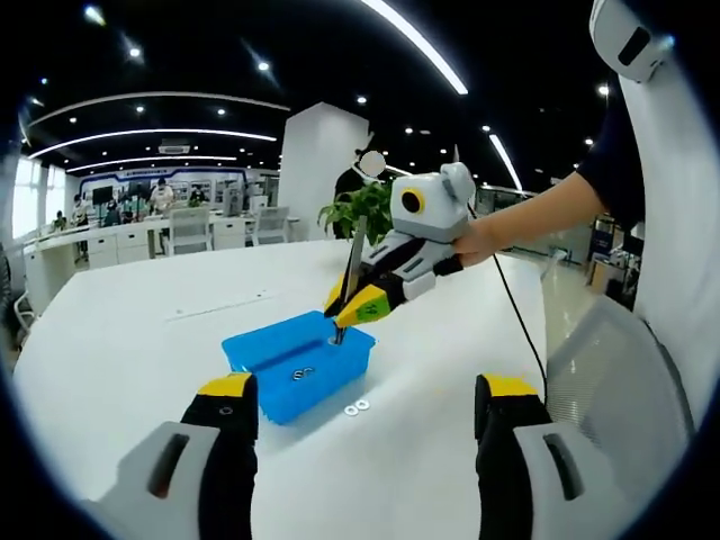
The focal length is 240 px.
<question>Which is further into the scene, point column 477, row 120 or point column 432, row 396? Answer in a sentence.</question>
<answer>Out of point column 477, row 120 and point column 432, row 396, the one further from the camera is point column 477, row 120.</answer>
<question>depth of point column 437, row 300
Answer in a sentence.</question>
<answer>Judging by eye, point column 437, row 300 is 601 millimeters from the camera.</answer>
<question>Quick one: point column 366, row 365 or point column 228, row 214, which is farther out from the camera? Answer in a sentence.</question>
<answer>Of point column 228, row 214 and point column 366, row 365, the camera is farther from point column 228, row 214.</answer>
